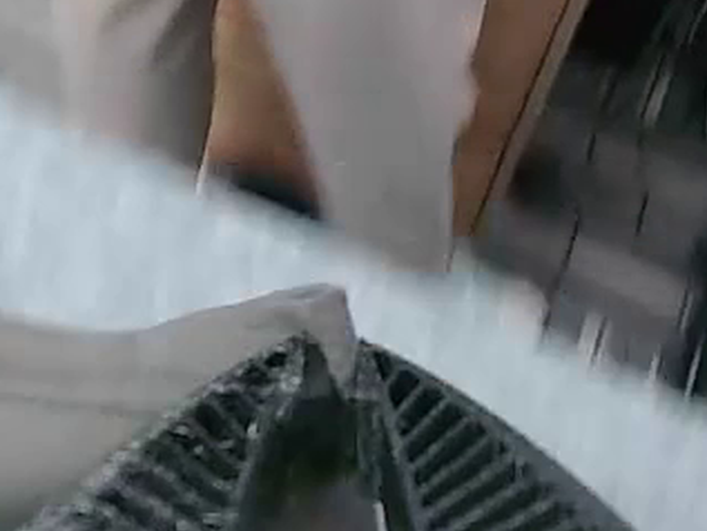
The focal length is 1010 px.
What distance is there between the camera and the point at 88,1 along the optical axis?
2.231 feet

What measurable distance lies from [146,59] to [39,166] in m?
0.338

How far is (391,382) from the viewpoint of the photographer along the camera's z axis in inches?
4.69

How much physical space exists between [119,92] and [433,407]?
2.147ft

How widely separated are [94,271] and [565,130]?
1002mm

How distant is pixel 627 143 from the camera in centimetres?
128.0

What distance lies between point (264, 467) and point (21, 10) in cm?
132.5

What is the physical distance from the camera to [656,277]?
1.174m

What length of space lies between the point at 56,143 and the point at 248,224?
8.1 centimetres

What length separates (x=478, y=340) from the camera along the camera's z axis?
362mm

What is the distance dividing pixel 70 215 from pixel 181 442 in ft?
0.929

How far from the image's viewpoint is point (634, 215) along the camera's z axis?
1220 millimetres

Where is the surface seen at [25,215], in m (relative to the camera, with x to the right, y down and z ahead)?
(-0.118, -0.019, 0.373)

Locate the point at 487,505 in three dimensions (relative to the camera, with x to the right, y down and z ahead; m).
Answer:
(0.013, 0.023, 0.099)

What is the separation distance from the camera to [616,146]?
1.276 meters

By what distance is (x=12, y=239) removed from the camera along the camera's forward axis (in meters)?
0.367

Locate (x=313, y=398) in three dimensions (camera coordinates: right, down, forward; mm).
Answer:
(-5, 16, 121)

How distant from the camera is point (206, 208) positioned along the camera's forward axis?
14.96 inches
